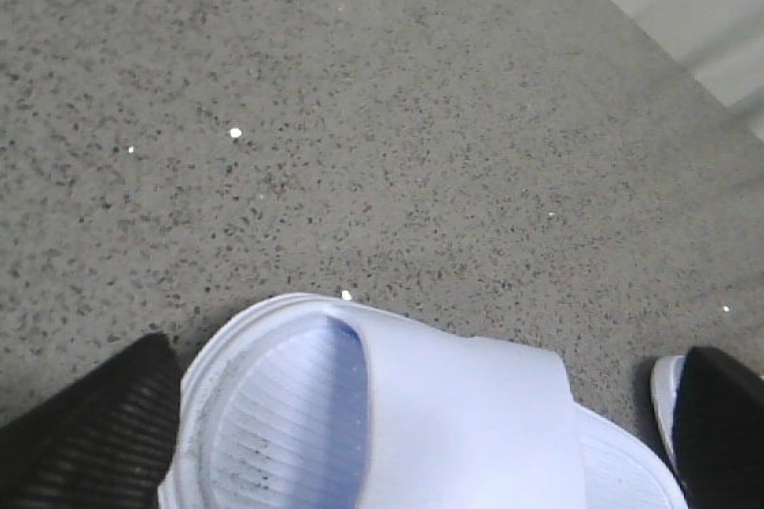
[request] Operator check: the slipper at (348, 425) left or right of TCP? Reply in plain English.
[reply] Hmm, left.
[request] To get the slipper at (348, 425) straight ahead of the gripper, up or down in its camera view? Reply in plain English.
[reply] The answer is down.
